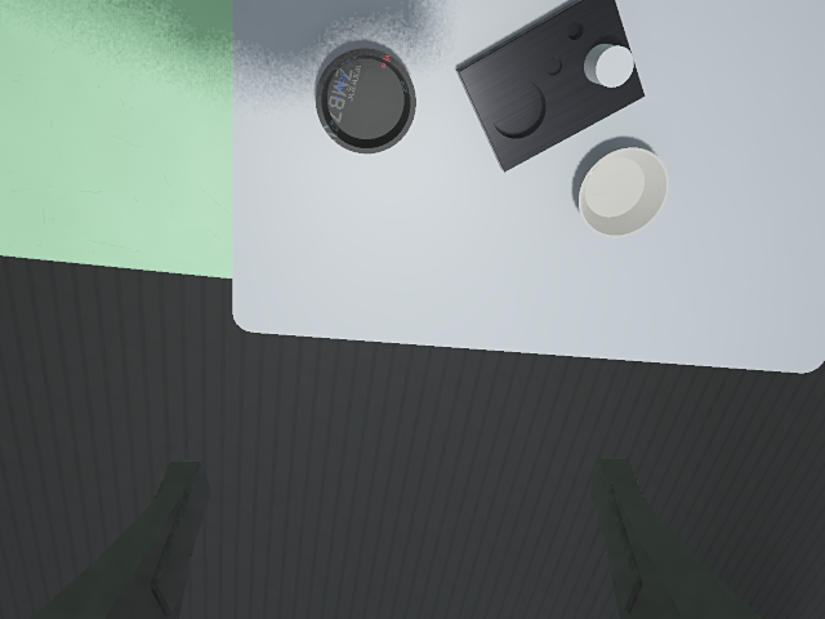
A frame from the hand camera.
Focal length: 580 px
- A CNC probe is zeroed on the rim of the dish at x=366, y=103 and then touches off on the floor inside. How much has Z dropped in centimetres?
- 1.4 centimeters
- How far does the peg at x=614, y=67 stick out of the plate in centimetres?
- 2.1 centimeters
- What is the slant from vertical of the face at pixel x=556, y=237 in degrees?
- 90 degrees
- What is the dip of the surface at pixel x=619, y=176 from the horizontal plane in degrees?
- 0 degrees
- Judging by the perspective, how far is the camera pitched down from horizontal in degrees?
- 62 degrees
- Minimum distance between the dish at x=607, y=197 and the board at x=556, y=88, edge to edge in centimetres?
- 2.3 centimeters
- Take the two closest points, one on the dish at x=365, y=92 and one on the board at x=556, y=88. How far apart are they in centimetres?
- 3.0 centimeters
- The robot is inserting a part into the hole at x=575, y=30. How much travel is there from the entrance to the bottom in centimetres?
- 0.8 centimeters
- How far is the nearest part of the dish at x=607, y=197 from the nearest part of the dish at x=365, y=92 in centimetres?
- 12.5 centimeters
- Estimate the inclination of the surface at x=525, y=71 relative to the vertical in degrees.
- 90 degrees
